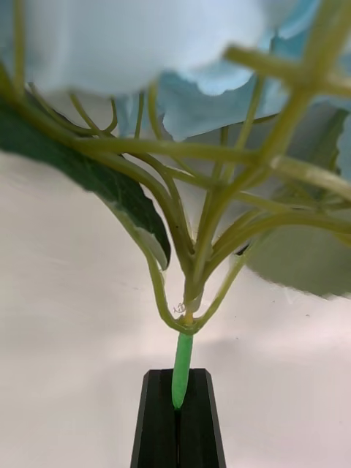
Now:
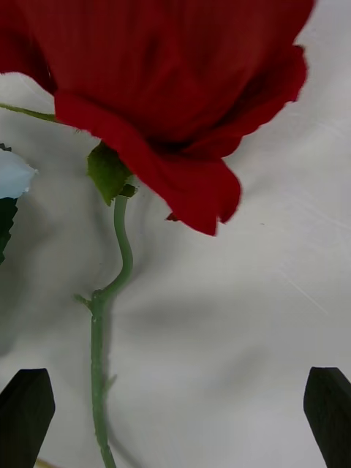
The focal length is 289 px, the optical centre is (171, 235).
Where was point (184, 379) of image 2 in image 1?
[16, 223]
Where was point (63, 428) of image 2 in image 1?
out of view
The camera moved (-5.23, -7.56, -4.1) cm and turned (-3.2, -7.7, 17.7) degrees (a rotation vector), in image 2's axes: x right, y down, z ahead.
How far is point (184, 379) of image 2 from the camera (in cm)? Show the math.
Same point in image 1: (16, 223)
Lens distortion: small
With the camera's turn undone = (16, 223) rotated by (3.2, 7.7, -17.7) degrees = (63, 247)
Disparity in y = 247 - 379 = -132 px
Pixels from centre = 247 - 235 = 12 px
Depth = (focal length × move down - pixels from centre × move ahead) / disparity = (289 × (-7.56) - 12 × (-4.1)) / (-132) = (-2184.84 - (-49.2)) / (-132) = -2135.64 / (-132) = 16.2 cm
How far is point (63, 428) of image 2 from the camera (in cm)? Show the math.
Same point in image 1: out of view, so can't triangulate
Estimated depth ≈ 18.0 cm
